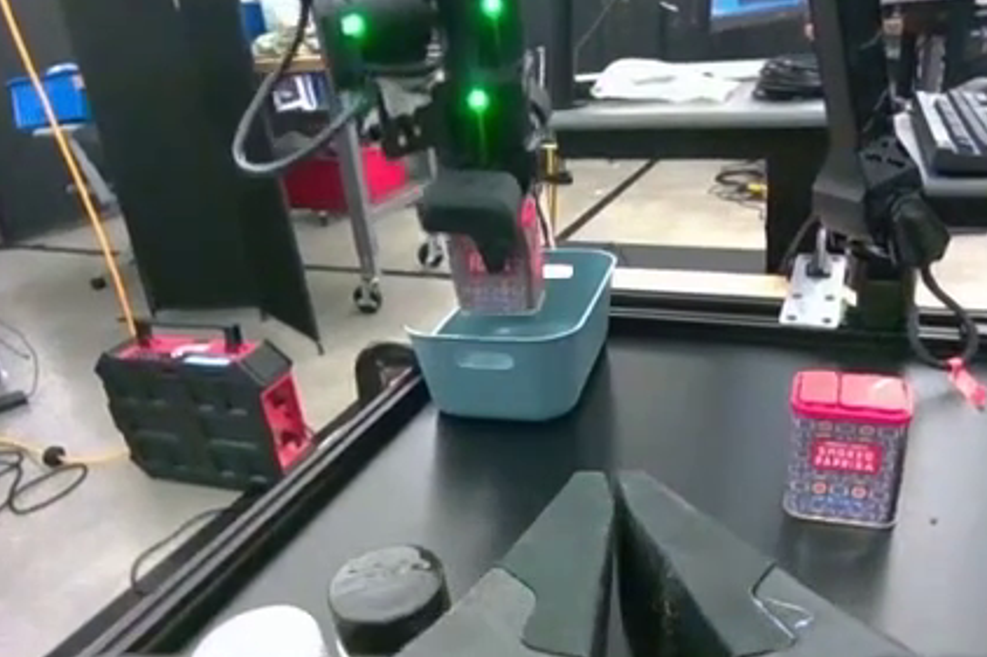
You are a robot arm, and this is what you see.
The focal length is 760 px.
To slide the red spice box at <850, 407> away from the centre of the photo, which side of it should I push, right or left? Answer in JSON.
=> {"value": "left"}
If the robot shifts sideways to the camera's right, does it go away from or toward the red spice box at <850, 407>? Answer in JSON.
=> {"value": "toward"}
